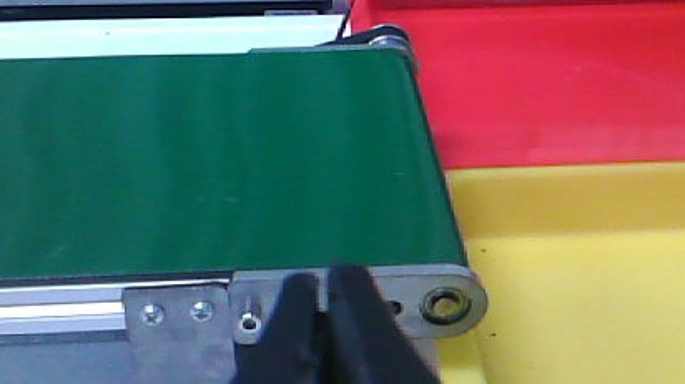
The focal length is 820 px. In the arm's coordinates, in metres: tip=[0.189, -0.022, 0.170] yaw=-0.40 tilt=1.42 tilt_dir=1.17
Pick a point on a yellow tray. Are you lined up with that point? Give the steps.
Yellow tray: pixel (659, 358)
Going straight down, the gripper lands: below the picture
Gap right in the picture ≈ 0.125 m
Gap up in the picture ≈ 0.143 m
Picture right, in the arm's axes = (cos(yaw), sin(yaw)) = (cos(-0.40), sin(-0.40)) = (0.921, -0.389)
Picture up, in the arm's axes = (-sin(yaw), cos(yaw)) = (0.389, 0.921)
Move = gap right · picture right + gap up · picture up = 0.125 · (0.921, -0.389) + 0.143 · (0.389, 0.921) = (0.171, 0.083) m
New position = tip + move = (0.189, -0.022) + (0.171, 0.083) = (0.360, 0.061) m
Length of the move = √(0.171² + 0.083²) = 0.190 m
Lined up (within 0.02 m)? 0.190 ≥ 0.02, so no
